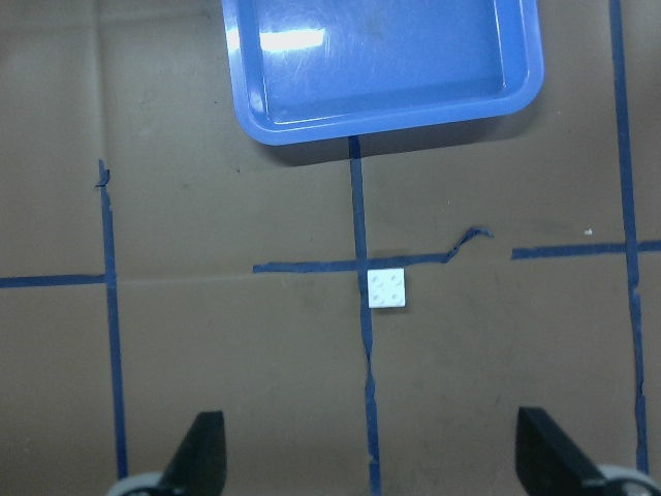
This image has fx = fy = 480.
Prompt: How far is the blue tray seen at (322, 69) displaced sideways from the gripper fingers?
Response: 2.2 cm to the left.

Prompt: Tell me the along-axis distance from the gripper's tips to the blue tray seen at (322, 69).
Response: Approximately 30.0 cm.

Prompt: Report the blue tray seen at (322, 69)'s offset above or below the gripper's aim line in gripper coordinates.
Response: 19.6 cm up.

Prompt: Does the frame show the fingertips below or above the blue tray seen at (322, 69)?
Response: Below.

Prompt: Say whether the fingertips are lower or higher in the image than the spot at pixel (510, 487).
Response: Higher.

